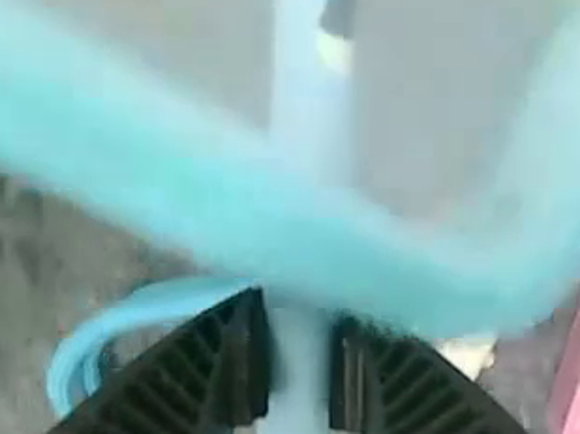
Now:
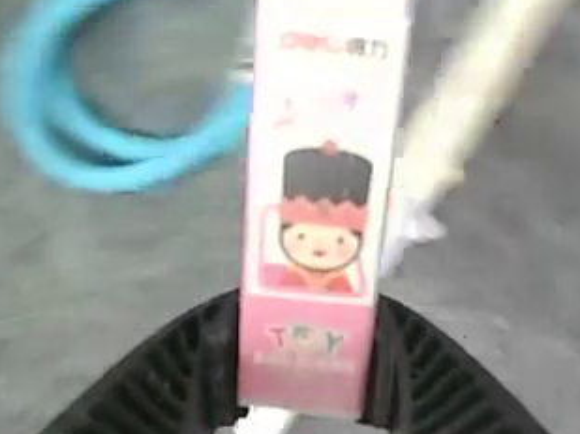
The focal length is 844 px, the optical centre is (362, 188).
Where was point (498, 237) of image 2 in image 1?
[539, 399]
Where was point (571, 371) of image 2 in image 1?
out of view
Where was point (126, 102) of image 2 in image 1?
hidden
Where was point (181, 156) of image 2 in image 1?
hidden
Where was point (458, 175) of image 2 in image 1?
[494, 352]
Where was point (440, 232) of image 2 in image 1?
hidden
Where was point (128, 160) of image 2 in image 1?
hidden
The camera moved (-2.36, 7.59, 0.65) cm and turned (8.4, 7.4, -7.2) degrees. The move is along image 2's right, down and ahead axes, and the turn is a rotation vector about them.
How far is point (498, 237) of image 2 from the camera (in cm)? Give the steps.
Same point in image 1: (539, 399)
Lens distortion: small
With the camera's turn undone = (539, 399) rotated by (-8.4, -7.4, 7.2) degrees = (397, 546)
Shift in y = 546 − 237 = 309 px
Pixels from centre = 546 − 188 = 358 px
Depth = (focal length × move down − pixels from centre × move ahead) ÷ shift = (844 × 7.59 − 358 × 0.65) ÷ 309 = (6405.96 − 232.7) ÷ 309 = 6173.26 ÷ 309 = 20.0 cm
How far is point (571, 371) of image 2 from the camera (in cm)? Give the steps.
Same point in image 1: out of view, so can't triangulate
Depth by eye ≈ 20.9 cm
